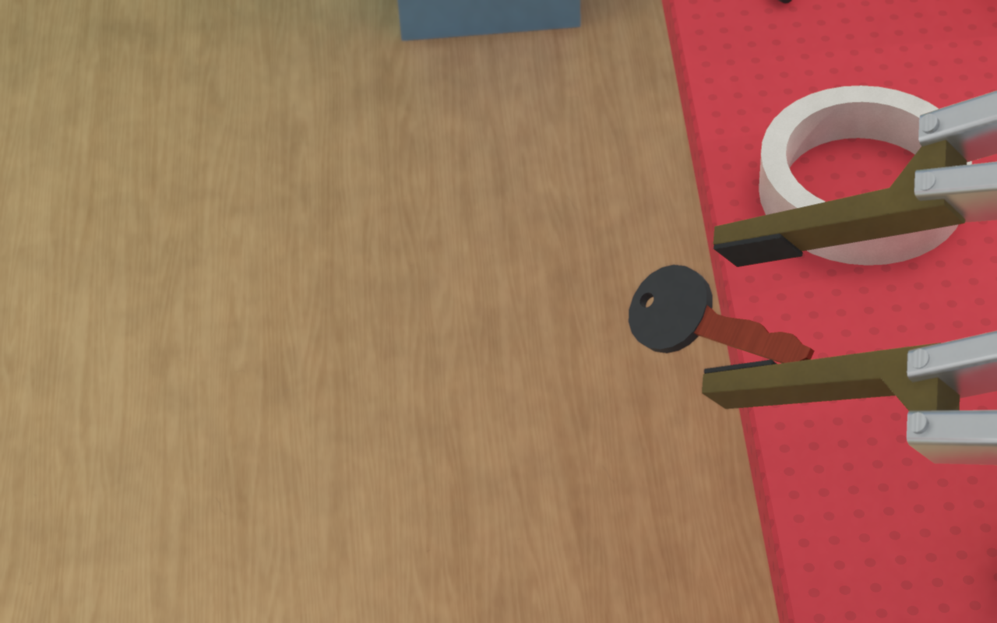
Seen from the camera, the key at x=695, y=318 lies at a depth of 0.54 m.
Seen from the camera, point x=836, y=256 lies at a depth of 1.03 m.
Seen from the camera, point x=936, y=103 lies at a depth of 1.10 m.
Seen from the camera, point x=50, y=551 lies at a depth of 2.05 m.
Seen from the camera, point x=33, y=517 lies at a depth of 2.07 m.
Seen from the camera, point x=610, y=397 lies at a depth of 2.15 m.
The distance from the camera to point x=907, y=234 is 1.02 m.
